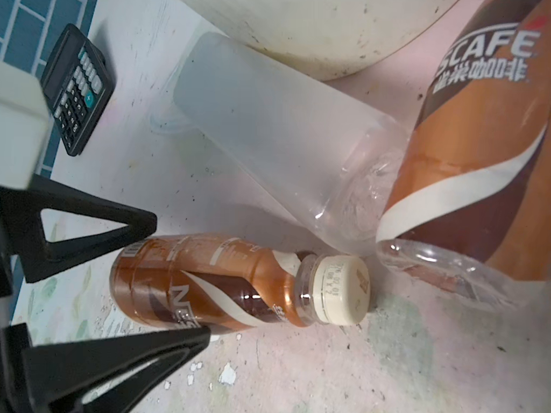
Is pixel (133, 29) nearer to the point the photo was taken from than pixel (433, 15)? no
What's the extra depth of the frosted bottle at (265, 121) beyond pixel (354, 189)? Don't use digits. four centimetres
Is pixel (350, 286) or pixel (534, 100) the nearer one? pixel (534, 100)
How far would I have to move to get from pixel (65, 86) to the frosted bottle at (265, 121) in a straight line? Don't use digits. fifty-one centimetres
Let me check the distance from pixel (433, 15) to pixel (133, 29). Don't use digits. forty-five centimetres
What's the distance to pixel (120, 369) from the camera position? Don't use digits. fourteen centimetres
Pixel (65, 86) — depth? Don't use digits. fifty-nine centimetres
